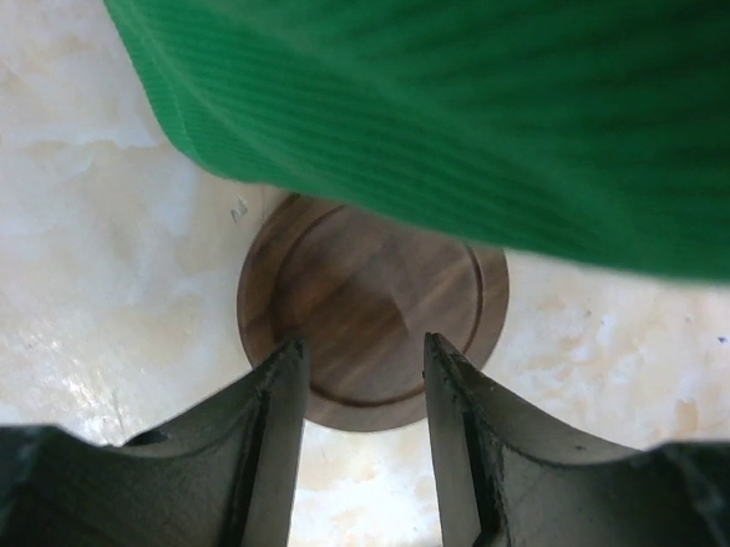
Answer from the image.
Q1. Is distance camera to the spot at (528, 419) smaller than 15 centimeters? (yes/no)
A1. yes

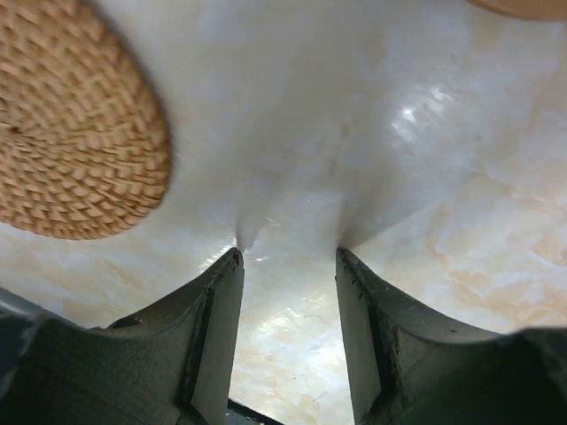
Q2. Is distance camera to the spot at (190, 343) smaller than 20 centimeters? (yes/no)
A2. yes

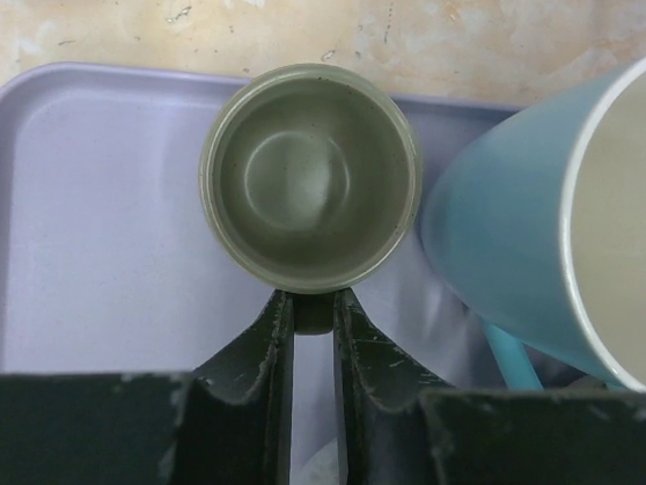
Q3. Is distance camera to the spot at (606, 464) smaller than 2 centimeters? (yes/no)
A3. no

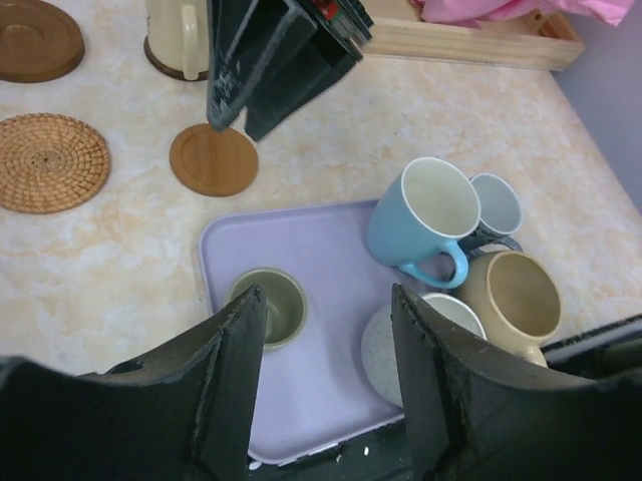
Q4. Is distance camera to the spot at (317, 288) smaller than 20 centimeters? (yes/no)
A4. no

